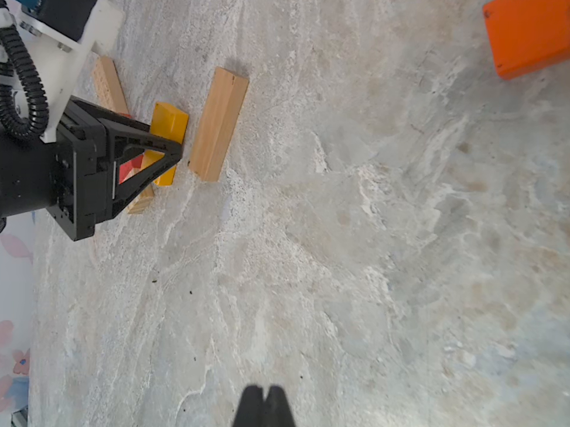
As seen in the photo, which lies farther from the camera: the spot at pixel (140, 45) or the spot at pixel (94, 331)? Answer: Farther: the spot at pixel (94, 331)
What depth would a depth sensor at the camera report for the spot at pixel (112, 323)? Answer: Its depth is about 41.0 cm.
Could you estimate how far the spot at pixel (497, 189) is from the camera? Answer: 18.0 cm.
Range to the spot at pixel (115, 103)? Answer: 37.9 cm, roughly.
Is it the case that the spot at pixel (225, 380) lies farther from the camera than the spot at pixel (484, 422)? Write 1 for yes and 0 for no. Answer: 1
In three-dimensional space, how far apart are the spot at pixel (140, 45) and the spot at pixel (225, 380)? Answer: It's about 29.5 cm.
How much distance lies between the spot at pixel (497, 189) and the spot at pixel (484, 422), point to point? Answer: It comes to 9.8 cm.
